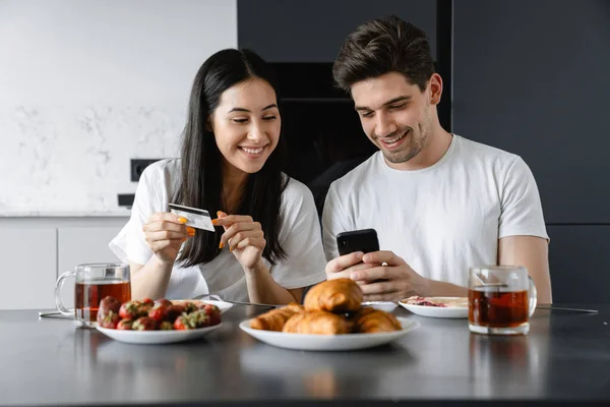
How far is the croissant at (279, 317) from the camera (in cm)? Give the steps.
Opposite edges: (251, 328), (302, 306)
True size ~ 8.4 cm
Apparent size = sqrt((302 - 251)**2 + (328 - 306)**2) = 56 px
Focal length ~ 750 px
Distance = focal length * true size / apparent size = 750 * 8.4 / 56 = 112.5 cm
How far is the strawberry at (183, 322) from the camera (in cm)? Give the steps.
Opposite edges: (174, 328), (192, 328)
True size ~ 2.8 cm
Apparent size = 192 - 174 = 18 px
Distance = focal length * true size / apparent size = 750 * 2.8 / 18 = 116.7 cm
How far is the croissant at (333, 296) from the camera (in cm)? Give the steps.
Opposite edges: (303, 303), (362, 295)
True size ~ 8.7 cm
Apparent size = sqrt((362 - 303)**2 + (303 - 295)**2) = 60 px
Distance = focal length * true size / apparent size = 750 * 8.7 / 60 = 108.7 cm
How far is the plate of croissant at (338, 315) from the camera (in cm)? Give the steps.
Opposite edges: (239, 324), (416, 323)
True size ~ 25.3 cm
Apparent size = sqrt((416 - 239)**2 + (324 - 323)**2) = 177 px
Distance = focal length * true size / apparent size = 750 * 25.3 / 177 = 107.2 cm
